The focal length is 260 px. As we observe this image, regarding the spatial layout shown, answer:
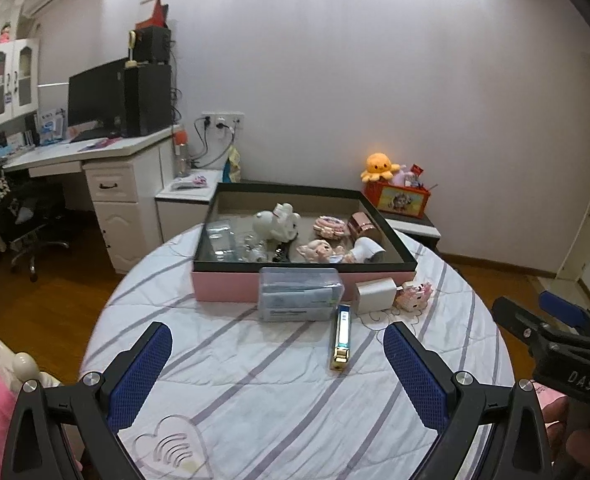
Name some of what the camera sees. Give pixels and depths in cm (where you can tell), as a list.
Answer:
- small doll (323, 251): 32.6 cm
- clear plastic case (300, 294)
- white plush toy (277, 222): 36.0 cm
- white charger block (375, 294): 29.0 cm

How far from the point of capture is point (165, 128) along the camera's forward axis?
114.5 cm

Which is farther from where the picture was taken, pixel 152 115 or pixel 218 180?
pixel 218 180

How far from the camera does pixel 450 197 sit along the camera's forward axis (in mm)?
1461

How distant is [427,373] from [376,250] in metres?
0.26

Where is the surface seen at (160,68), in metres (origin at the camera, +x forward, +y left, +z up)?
(0.932, 0.644, 0.866)

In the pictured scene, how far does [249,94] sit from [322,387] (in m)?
1.37

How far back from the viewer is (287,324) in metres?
0.28

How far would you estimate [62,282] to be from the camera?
1.04 m

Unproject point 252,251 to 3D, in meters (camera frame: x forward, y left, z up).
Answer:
(0.351, 0.059, -0.016)

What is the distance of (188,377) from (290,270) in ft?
0.50

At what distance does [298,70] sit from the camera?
1124 millimetres

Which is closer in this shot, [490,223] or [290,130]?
[290,130]

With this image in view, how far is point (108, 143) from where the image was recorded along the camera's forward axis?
0.92m

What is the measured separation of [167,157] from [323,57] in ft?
3.19

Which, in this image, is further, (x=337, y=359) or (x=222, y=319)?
(x=222, y=319)

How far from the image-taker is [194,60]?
1.07 m

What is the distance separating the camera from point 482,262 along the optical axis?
1.71m
